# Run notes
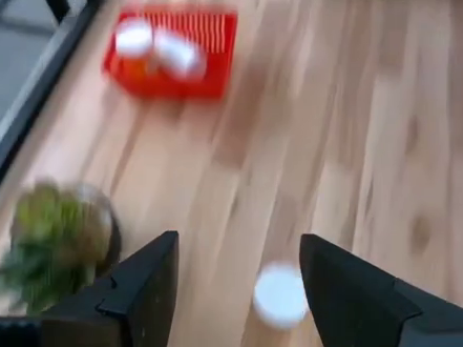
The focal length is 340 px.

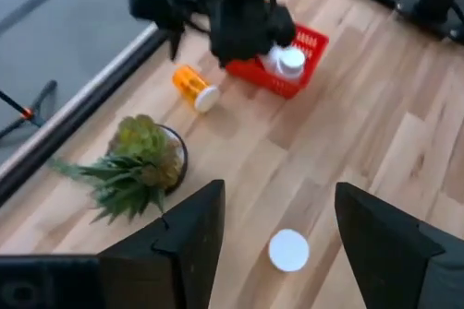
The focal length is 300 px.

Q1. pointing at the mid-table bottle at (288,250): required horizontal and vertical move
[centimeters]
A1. Roughly 2.5 centimeters right and 16.9 centimeters down.

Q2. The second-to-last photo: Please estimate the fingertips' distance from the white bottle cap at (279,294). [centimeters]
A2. I estimate 18.0 centimeters.

